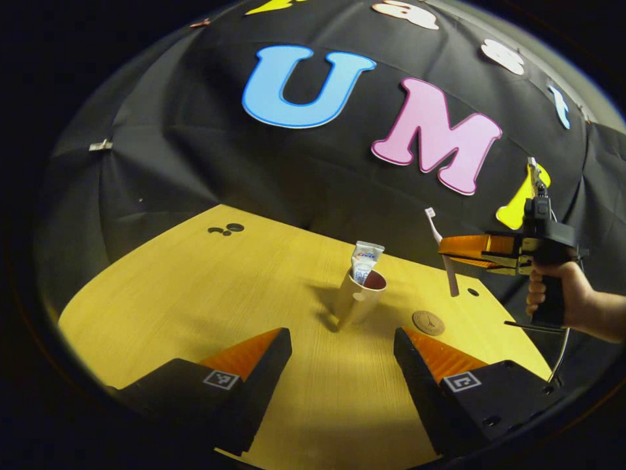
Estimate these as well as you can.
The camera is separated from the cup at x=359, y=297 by 10.3 in.
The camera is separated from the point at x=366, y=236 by 24.2 in.
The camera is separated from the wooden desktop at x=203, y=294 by 11.6 in.
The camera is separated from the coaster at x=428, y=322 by 14.0 in.
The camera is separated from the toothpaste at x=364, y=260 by 12.6 in.
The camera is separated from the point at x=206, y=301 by 11.1 in.
